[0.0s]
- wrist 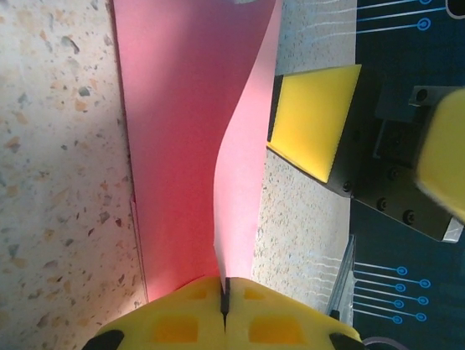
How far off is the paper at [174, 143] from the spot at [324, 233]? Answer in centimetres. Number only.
29.8
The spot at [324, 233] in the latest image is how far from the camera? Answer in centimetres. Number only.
36.8
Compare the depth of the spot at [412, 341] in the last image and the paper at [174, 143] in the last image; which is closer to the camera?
paper at [174, 143] in the last image
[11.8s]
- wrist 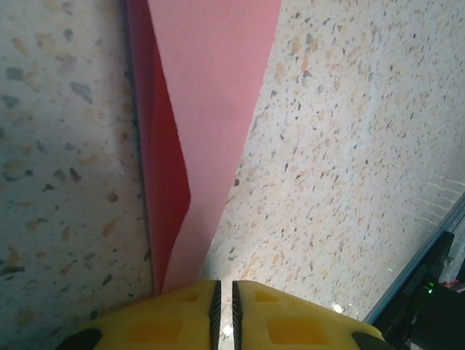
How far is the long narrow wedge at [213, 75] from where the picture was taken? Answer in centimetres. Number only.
6.6
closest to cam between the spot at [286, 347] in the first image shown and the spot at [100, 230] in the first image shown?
spot at [286, 347] in the first image shown
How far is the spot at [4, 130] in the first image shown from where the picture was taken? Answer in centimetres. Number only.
6.1
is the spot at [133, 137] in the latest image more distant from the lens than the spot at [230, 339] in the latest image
Nope.
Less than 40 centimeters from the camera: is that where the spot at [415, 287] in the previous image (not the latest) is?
Nope.
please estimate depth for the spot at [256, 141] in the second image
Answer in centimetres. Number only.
9.0
